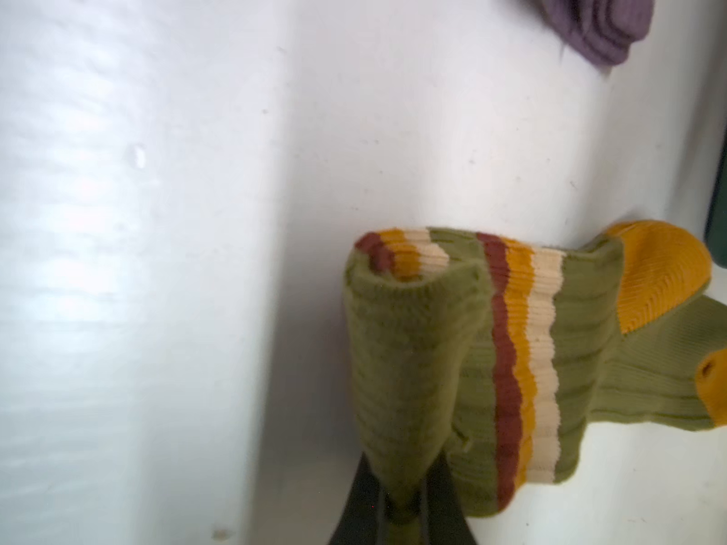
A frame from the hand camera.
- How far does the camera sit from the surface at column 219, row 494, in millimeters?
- 86 millimeters
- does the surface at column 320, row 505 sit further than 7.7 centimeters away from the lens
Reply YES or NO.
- YES
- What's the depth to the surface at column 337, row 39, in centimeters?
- 7.2 centimeters
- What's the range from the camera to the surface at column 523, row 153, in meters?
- 0.099 meters
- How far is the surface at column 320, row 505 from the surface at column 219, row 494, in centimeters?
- 3.0 centimeters
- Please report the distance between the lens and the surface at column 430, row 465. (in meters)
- 0.074 meters
